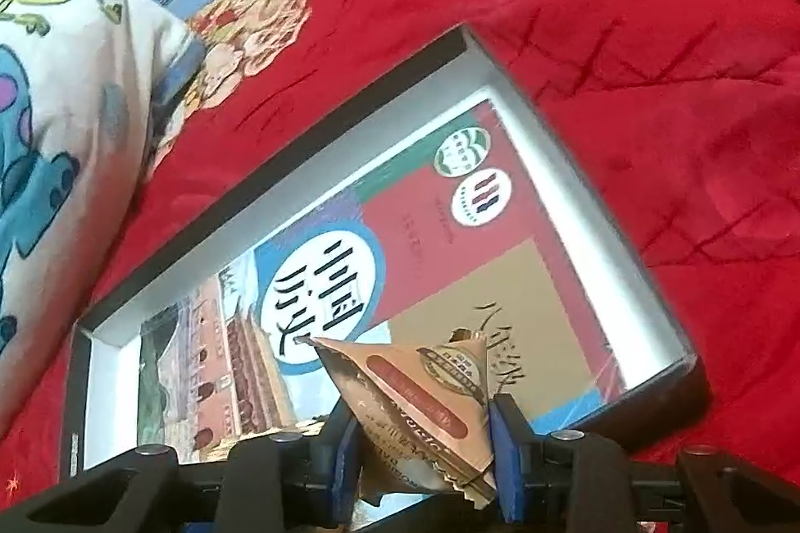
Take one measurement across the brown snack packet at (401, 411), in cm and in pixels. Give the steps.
Actual span: about 3.2 cm
Opposite edges: (397, 345), (407, 491)
Apparent span = sqrt((407 - 397)^2 + (491 - 345)^2) = 146 px
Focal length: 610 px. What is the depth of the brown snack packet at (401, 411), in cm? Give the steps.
Depth = focal length * actual span / apparent span = 610 * 3.2 / 146 = 13.4 cm
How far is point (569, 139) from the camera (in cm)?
26.3
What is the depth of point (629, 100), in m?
0.251
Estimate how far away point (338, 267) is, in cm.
30.1
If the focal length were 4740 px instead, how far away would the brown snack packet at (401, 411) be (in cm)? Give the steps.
Depth = focal length * actual span / apparent span = 4740 * 3.2 / 146 = 103.9 cm
